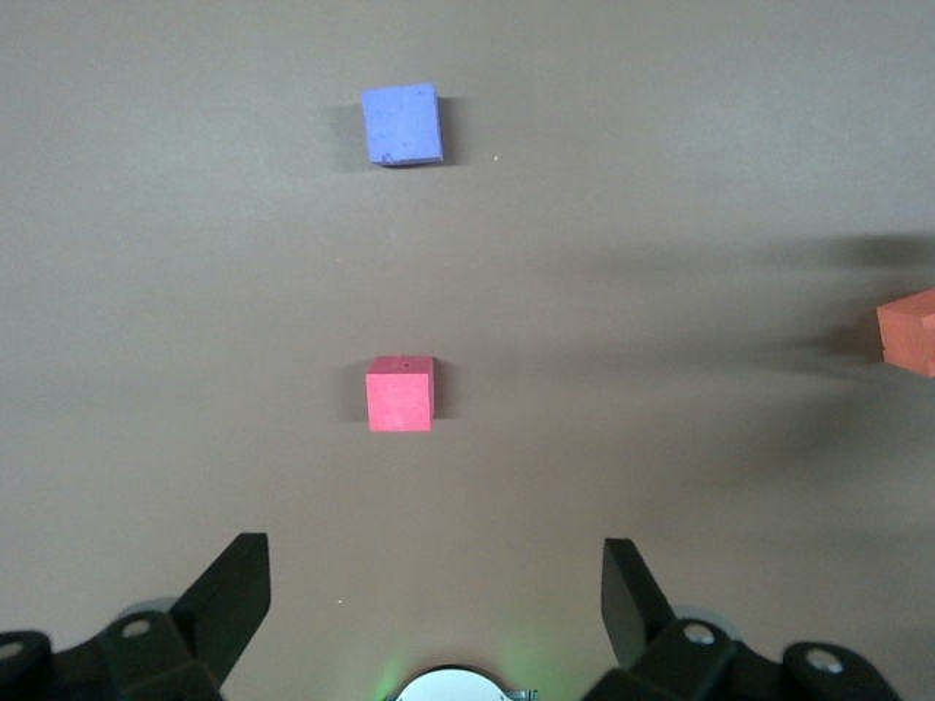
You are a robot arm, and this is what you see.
**Question:** Estimate how much forward motion is left before the fingertips come level with the pinkish-red cube at [401, 380]. Answer in centimeters. Round it.
**Answer:** 37

**Question:** How far left/right must the TCP travel to sit in line with the pinkish-red cube at [401, 380] in centimeters? Round it.
**Answer:** 6 left

